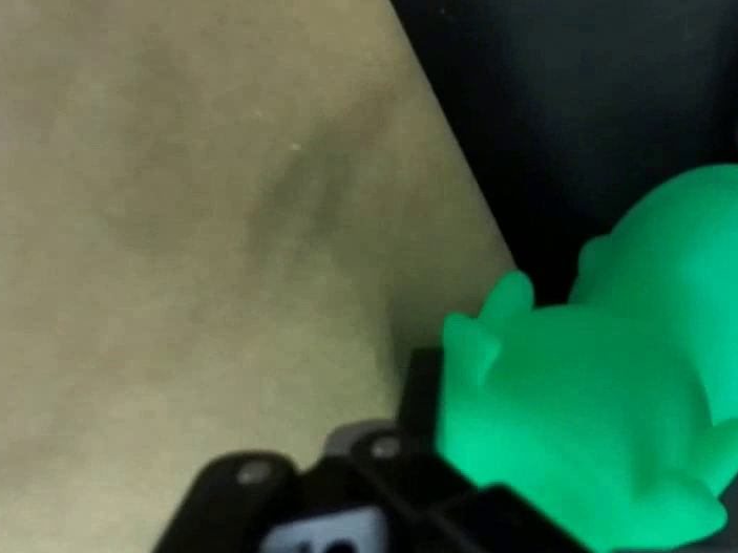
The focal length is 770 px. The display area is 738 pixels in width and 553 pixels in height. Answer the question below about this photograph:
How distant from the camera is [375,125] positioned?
0.226 meters

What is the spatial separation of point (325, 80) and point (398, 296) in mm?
63

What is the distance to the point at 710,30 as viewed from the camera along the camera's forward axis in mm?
226

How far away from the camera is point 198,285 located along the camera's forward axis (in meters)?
0.185

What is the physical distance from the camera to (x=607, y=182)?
258 millimetres

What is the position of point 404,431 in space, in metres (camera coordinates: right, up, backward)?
(0.006, -0.025, -0.123)

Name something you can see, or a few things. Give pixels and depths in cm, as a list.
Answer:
- brown cardboard panel (122, 178): 17.7 cm

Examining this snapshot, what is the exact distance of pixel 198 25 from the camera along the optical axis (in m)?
0.192

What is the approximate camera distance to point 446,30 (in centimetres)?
25.9

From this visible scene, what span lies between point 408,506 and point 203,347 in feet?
0.310

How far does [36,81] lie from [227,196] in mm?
46

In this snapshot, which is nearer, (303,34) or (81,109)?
(81,109)

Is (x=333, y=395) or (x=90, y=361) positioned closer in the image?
(x=90, y=361)

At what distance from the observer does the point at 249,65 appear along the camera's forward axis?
0.657ft

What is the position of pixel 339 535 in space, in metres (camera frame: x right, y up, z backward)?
(-0.004, -0.038, -0.115)

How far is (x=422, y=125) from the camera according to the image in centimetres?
23.9

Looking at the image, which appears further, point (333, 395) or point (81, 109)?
point (333, 395)
